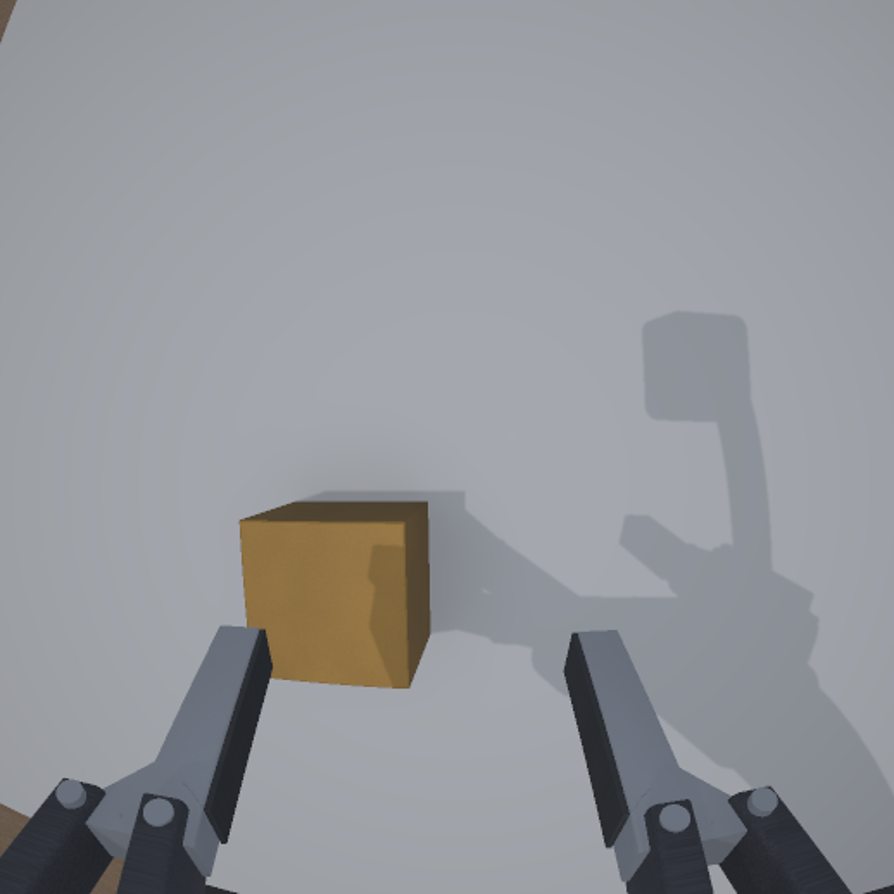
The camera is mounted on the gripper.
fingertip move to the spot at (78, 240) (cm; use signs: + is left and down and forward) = (+16.7, -7.7, +17.6)
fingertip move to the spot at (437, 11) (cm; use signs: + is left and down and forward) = (-0.7, -17.3, +18.9)
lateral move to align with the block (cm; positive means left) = +2.4
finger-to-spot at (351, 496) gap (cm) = 11.8
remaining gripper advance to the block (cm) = 5.4
